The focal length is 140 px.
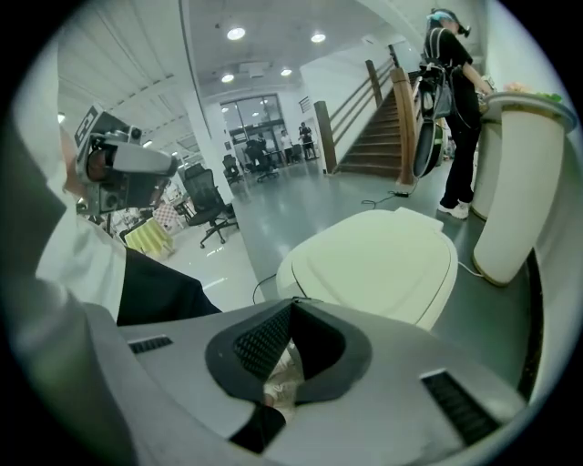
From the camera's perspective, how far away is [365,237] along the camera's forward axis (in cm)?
21.3

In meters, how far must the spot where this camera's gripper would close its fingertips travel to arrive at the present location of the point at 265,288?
0.666

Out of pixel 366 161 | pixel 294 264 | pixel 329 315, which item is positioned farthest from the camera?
pixel 366 161

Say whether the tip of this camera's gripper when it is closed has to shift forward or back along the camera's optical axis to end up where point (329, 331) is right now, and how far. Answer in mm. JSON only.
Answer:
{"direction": "back", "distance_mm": 45}

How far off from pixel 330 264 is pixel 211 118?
877.2cm

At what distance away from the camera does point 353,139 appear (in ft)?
7.971

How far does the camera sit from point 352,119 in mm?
2254

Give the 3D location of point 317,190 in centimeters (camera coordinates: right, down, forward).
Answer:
(37.1, -53.0, 185.5)

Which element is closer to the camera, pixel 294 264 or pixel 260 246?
pixel 294 264

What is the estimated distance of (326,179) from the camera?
222.0 cm

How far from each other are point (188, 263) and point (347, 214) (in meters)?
2.087

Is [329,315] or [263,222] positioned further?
[263,222]

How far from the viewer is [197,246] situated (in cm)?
197.9

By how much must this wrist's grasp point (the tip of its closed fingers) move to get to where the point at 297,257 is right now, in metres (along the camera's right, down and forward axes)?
(0.018, -0.007, 0.109)

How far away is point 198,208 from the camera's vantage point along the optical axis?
1.926 meters

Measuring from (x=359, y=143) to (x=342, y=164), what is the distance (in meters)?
0.680

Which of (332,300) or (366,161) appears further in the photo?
(366,161)

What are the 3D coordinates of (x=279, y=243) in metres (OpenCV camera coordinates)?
(-0.089, 0.113, 1.038)

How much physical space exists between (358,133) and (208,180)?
3.075 metres

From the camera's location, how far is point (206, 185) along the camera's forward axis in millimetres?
1906

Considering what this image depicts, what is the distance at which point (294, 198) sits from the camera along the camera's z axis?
5.850 ft

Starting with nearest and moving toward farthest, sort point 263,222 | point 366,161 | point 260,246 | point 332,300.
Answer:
1. point 332,300
2. point 260,246
3. point 263,222
4. point 366,161

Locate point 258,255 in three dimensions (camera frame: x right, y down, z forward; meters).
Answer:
(-0.238, 0.195, 0.977)

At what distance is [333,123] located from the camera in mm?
2164

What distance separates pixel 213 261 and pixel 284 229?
3.400ft

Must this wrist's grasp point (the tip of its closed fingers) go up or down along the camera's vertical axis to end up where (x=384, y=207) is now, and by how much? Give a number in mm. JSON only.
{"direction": "up", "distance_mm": 234}

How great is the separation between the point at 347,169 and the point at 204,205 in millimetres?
2530
